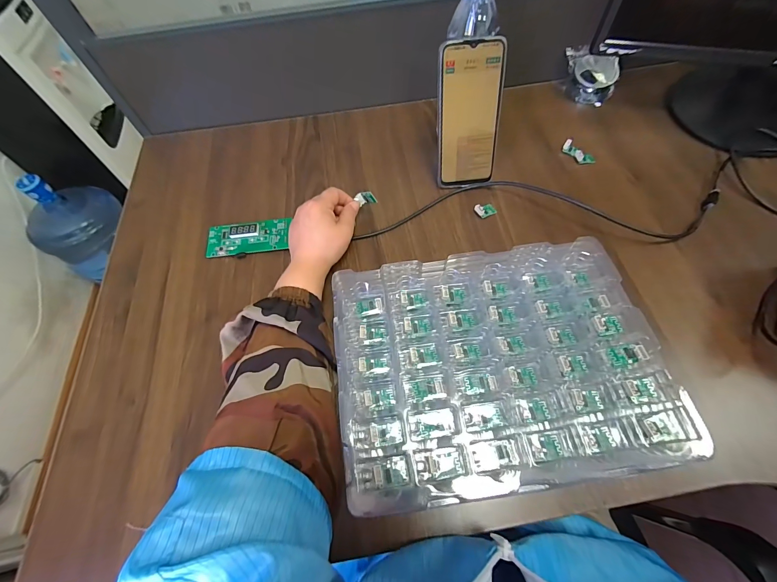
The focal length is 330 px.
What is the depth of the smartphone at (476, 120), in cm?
41.3
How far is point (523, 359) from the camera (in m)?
0.285
